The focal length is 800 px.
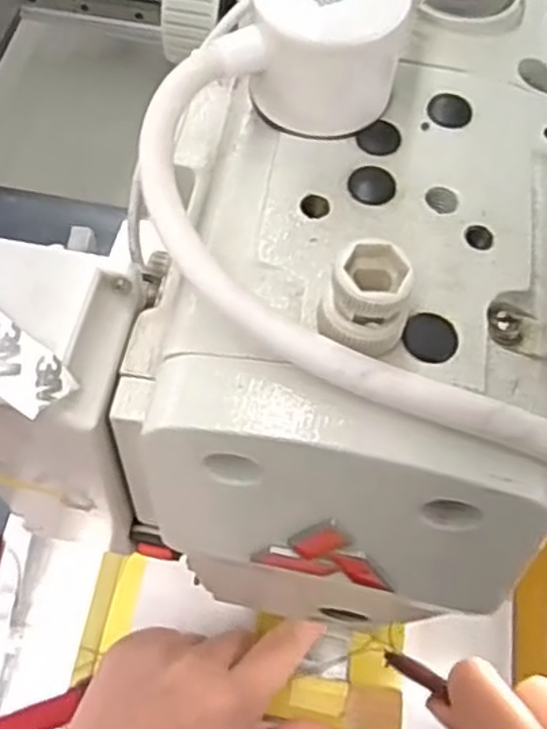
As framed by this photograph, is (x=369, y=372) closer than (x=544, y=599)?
Yes

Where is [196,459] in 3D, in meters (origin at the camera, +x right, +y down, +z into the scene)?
(-0.018, 0.022, 0.190)

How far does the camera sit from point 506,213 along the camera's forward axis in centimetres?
20.5

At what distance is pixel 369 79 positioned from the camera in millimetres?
205

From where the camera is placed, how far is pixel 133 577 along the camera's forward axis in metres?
0.413

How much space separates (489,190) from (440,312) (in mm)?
41

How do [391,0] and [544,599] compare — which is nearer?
[391,0]

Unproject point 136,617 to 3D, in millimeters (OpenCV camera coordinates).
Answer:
(-68, 123, 406)

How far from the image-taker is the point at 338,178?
20.6cm

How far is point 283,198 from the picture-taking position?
0.667ft

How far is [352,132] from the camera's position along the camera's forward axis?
0.213m

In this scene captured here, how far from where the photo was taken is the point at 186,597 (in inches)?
16.08

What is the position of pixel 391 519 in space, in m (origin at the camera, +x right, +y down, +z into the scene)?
(0.028, 0.036, 0.197)

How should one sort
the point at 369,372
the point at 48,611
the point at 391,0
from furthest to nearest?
the point at 48,611, the point at 391,0, the point at 369,372

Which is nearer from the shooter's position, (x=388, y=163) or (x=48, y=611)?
(x=388, y=163)

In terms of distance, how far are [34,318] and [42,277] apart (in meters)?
0.012

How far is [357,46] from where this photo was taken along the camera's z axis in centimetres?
19.4

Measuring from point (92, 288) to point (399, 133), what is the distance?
0.092 meters

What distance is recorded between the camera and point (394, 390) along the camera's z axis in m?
0.171

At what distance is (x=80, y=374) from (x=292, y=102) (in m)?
0.089

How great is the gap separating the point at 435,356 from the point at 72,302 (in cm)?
8.9

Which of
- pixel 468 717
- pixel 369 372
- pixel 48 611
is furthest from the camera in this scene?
pixel 48 611

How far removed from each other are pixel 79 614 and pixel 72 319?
9.76 inches
